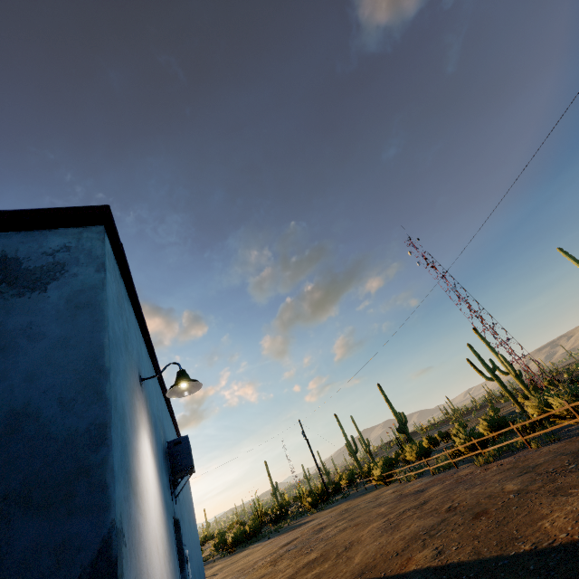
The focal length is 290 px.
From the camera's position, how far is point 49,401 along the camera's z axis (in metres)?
2.06

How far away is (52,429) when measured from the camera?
196cm

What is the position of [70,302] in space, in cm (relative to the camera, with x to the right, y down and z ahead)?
(-196, 12, 259)

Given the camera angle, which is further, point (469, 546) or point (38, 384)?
point (469, 546)

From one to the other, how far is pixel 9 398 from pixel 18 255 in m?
1.49

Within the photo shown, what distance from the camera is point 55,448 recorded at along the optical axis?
6.23 ft

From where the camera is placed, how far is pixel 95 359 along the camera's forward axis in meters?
2.31

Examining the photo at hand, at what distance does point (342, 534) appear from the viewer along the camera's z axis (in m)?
11.0

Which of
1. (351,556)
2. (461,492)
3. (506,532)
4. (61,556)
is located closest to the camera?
(61,556)

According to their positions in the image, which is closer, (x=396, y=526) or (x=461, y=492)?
(x=396, y=526)

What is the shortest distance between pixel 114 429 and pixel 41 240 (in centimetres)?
216

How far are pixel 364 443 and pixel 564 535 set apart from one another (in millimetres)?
53309

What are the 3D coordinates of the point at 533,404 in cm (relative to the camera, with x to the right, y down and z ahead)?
(1451, 687, 1723)

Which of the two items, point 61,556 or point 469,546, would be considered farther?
point 469,546

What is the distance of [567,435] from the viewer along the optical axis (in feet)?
35.5

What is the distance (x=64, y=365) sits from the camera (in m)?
2.24

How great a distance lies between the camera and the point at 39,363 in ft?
7.26

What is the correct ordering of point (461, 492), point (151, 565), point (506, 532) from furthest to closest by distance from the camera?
point (461, 492) → point (506, 532) → point (151, 565)

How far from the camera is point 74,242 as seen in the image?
304 cm

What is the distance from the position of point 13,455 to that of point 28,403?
333 mm

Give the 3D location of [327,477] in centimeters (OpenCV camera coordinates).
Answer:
(1016, 4961, 7650)

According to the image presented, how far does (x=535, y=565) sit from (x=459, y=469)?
45.3 ft

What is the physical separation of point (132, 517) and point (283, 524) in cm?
3341
